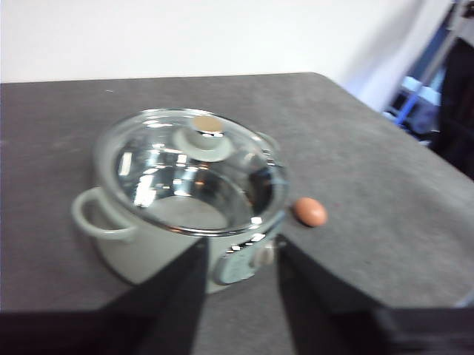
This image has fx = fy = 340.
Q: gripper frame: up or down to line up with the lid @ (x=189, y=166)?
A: down
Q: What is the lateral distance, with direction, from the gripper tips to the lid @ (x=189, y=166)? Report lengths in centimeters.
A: left 8.1
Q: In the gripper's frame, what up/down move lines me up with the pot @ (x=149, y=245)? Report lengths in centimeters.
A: down 11.4
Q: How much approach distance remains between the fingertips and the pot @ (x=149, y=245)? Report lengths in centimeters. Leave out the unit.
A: 18.4
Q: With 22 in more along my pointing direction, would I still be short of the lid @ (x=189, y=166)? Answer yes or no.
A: no
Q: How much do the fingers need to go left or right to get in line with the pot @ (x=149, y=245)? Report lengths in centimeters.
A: left 9.6
